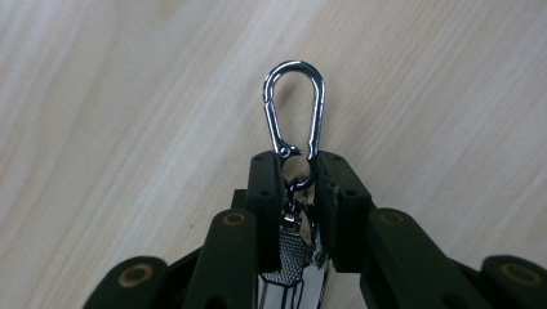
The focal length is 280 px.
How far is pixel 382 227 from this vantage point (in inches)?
2.56

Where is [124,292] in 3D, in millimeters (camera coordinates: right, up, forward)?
(-28, -26, 51)

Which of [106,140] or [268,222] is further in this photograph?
[106,140]

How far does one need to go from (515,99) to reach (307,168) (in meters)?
0.084

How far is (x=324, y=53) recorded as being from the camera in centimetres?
10.6

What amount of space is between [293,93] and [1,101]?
0.390 feet

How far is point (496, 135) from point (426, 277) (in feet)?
0.280

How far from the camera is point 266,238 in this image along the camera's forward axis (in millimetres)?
73

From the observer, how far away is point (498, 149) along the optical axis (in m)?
0.107

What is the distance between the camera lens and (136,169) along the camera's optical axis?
0.114m

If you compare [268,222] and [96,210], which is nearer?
[268,222]

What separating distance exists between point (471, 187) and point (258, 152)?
8.4 cm

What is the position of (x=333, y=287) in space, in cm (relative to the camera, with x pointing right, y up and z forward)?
(2.5, -5.5, 11.5)

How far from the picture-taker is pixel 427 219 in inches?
4.35

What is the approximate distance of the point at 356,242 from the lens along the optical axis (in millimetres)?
73

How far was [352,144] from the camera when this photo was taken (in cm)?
10.9
